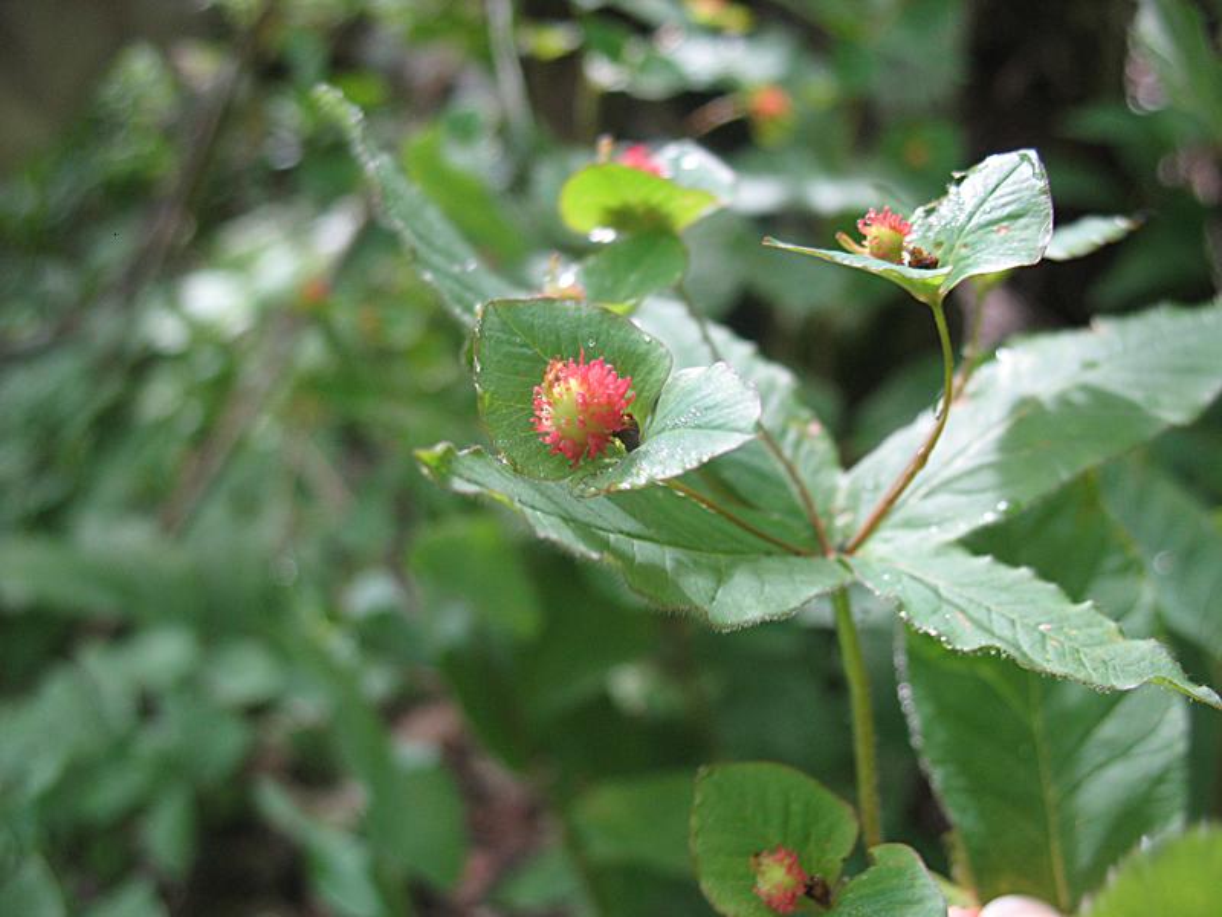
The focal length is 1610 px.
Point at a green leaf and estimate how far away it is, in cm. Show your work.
Position in the image: (659, 541)
Endpoints: (417, 456), (839, 584)
Apparent size = √((839 - 417)² + (584 - 456)²) = 441 px
Physical size ≈ 3.3 cm
Distance = focal length × physical size / apparent size = 1610 × 3.3 / 441 = 12.0 cm
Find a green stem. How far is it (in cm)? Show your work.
Position in the image: (859, 722)
Endpoints: (843, 587), (874, 844)
Apparent size = √((874 - 843)² + (844 - 587)²) = 259 px
Physical size ≈ 2.1 cm
Distance = focal length × physical size / apparent size = 1610 × 2.1 / 259 = 13.1 cm
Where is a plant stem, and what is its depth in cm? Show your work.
Position in the image: (767, 437)
Endpoints: (682, 285), (834, 554)
Apparent size = √((834 - 682)² + (554 - 285)²) = 309 px
Physical size ≈ 2.6 cm
Distance = focal length × physical size / apparent size = 1610 × 2.6 / 309 = 13.5 cm
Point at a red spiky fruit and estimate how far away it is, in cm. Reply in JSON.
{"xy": [581, 407], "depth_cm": 11.9}
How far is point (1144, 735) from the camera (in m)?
0.14
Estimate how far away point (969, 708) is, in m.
0.14
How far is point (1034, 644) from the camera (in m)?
0.12
